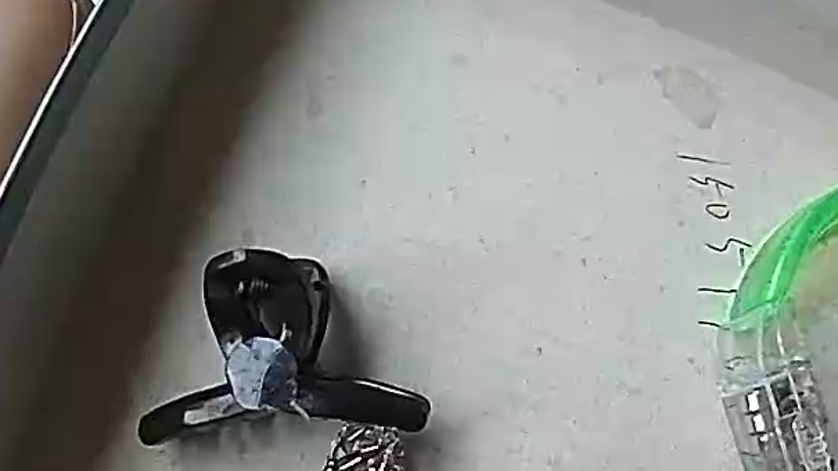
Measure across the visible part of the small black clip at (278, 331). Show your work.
Real size: about 2.2 cm
Edge pixels: (274, 250), (282, 410)
Size in pixels = sqrt((282 - 274)^2 + (410 - 250)^2) = 160 px
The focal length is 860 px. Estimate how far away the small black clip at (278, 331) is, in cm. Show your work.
Depth = focal length * real size / size in pixels = 860 * 2.2 / 160 = 11.8 cm
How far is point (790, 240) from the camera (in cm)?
13.7
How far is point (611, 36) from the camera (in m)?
0.15
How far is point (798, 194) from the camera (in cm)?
14.7
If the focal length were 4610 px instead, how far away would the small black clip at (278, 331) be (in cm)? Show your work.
Depth = focal length * real size / size in pixels = 4610 * 2.2 / 160 = 63.4 cm
